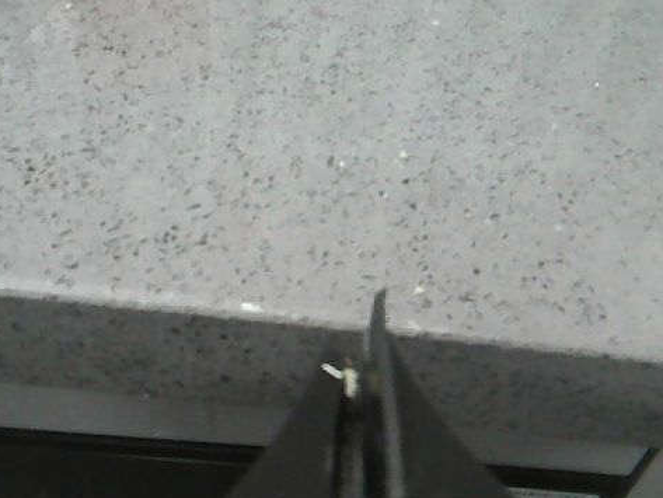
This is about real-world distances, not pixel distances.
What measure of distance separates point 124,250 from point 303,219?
0.155 ft

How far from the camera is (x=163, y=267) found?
17.3cm

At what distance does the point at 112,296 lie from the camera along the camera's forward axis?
165mm

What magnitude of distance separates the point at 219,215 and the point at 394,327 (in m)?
0.058

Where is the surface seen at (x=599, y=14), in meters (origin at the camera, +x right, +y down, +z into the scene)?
(0.120, -0.105, 0.303)

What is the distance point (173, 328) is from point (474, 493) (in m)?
0.109

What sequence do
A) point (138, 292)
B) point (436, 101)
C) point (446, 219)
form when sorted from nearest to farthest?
point (138, 292) < point (446, 219) < point (436, 101)

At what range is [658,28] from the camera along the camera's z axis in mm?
299

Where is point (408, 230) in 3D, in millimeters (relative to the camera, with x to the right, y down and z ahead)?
(21, -5, 189)

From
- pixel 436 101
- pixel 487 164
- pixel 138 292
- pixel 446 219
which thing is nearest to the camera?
pixel 138 292

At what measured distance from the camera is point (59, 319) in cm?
16.7

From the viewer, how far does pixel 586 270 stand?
184 millimetres

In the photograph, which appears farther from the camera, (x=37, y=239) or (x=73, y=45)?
(x=73, y=45)

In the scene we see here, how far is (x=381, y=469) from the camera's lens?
84 mm

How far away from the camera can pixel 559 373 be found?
0.555ft

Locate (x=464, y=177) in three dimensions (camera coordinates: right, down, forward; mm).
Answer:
(41, -22, 209)

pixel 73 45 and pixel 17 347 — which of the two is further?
pixel 73 45

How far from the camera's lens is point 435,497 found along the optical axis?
73 mm

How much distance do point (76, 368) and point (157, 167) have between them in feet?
0.194

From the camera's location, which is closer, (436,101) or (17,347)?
(17,347)

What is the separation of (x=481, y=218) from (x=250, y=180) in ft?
0.221

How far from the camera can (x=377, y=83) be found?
244mm

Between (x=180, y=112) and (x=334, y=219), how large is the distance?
68 millimetres
